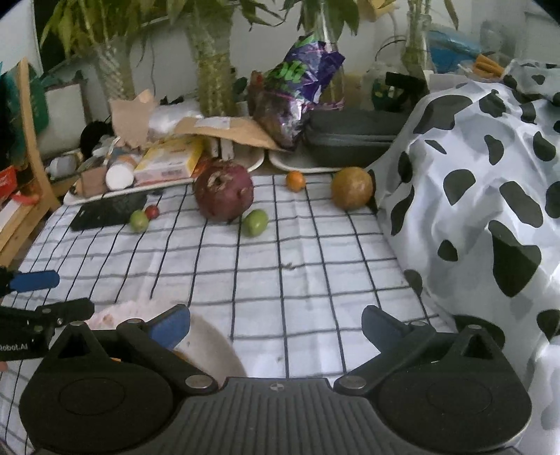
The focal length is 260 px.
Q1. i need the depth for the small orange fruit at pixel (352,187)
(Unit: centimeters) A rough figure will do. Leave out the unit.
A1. 31

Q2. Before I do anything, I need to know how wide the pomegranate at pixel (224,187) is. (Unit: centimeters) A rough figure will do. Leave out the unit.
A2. 7

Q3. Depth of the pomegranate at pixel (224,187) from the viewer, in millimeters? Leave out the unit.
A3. 290

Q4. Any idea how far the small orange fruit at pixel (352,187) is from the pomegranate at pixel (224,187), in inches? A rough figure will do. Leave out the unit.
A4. 6

